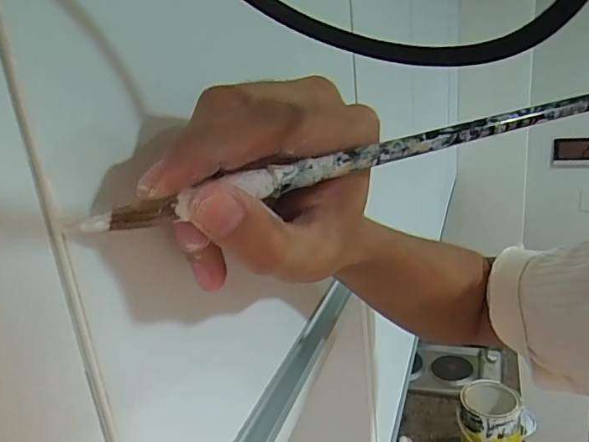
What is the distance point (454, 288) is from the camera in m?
0.36

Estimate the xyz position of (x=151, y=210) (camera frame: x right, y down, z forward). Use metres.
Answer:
(-0.041, -0.003, 0.148)

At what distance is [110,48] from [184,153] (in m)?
0.04

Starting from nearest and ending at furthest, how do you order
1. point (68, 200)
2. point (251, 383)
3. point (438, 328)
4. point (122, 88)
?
point (68, 200), point (122, 88), point (251, 383), point (438, 328)

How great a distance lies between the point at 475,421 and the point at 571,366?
1111 mm

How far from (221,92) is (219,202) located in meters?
0.04

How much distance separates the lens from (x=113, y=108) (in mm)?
165

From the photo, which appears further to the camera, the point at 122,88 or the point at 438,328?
the point at 438,328

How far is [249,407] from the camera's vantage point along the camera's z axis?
26.2 centimetres

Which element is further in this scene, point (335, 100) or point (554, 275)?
point (554, 275)

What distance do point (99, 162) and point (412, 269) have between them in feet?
0.69

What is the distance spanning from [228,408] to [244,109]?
0.524 ft

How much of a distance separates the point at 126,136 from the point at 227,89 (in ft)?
0.12

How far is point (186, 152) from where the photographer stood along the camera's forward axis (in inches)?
5.95

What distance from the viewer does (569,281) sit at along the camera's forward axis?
32.2 centimetres

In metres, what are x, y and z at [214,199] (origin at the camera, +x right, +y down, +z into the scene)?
(-0.023, -0.006, 0.145)

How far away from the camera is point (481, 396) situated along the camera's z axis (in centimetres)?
133.5

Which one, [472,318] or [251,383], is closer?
[251,383]

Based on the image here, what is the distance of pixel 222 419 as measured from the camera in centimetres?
24.7

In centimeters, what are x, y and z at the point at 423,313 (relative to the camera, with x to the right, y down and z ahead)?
(9.5, 6.9, 35.9)

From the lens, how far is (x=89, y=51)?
153 mm

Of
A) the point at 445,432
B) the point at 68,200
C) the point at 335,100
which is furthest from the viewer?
the point at 445,432

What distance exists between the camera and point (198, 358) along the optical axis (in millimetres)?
250
